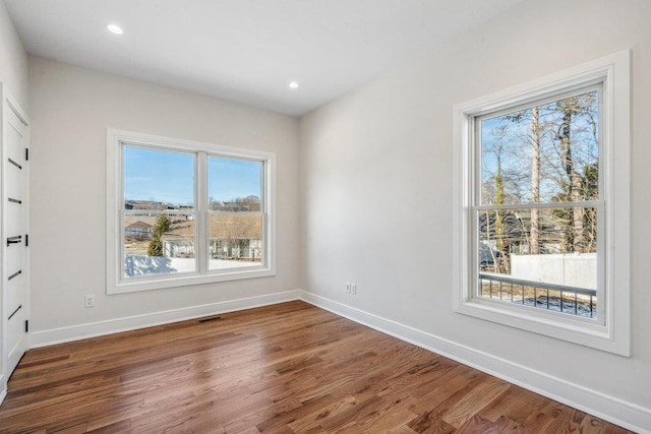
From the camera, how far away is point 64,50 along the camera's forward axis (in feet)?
9.69

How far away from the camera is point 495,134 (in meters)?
2.66

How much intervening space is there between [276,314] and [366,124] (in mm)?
2624

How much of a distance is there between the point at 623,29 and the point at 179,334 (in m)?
4.38

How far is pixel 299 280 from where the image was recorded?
16.0 feet

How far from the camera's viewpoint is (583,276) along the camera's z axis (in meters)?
2.16

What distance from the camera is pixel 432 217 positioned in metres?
2.92

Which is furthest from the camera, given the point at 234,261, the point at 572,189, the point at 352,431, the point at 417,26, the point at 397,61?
the point at 234,261

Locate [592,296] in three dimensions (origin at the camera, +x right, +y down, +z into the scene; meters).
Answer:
(1.80, 0.53, 2.11)

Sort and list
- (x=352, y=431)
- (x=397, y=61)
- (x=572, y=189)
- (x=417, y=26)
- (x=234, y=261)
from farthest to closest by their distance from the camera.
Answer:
(x=234, y=261), (x=397, y=61), (x=417, y=26), (x=572, y=189), (x=352, y=431)

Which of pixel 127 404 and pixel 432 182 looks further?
pixel 432 182

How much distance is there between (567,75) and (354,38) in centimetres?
167

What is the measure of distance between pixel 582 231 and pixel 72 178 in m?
4.52

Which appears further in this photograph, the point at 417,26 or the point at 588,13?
the point at 417,26

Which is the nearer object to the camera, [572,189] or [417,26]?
[572,189]

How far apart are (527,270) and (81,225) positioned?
4.21 metres

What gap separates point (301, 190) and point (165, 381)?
3084mm

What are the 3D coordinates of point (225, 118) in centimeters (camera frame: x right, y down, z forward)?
(-134, -132, 420)

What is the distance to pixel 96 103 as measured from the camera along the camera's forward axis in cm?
335

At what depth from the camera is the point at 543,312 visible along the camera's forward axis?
7.62ft

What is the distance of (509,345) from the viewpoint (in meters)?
2.41

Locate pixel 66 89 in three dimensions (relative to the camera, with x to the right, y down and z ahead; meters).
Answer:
(-2.64, -1.30, 3.20)

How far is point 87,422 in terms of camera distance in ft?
6.28
